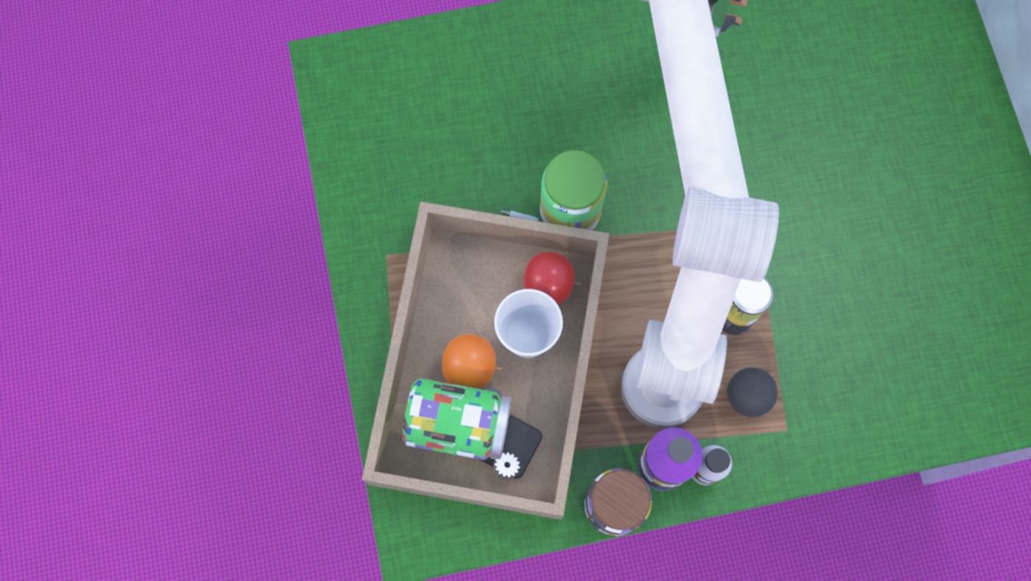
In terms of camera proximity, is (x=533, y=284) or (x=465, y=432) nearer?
(x=465, y=432)

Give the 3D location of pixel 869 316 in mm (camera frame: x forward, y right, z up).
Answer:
(1550, 493, -36)

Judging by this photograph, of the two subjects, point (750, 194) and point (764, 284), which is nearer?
point (764, 284)

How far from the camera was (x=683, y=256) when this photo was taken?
3.747 ft

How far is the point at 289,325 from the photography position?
2357mm

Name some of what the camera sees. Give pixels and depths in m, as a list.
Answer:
- bottle [713,465]: 1.399 m
- jar [573,190]: 1.458 m

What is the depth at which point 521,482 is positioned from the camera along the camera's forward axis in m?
1.49

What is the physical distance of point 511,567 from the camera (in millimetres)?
2228

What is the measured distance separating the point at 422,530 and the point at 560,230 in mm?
440

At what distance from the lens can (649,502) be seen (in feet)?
4.54

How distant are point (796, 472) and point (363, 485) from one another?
104.8 cm

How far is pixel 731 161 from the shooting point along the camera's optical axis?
116.6cm

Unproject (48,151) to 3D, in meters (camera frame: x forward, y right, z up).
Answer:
(2.459, -1.032, 0.307)

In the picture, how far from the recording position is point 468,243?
1.57m

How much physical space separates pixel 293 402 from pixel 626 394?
1031mm

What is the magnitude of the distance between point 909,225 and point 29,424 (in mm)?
1763

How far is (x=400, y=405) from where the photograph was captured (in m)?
1.51
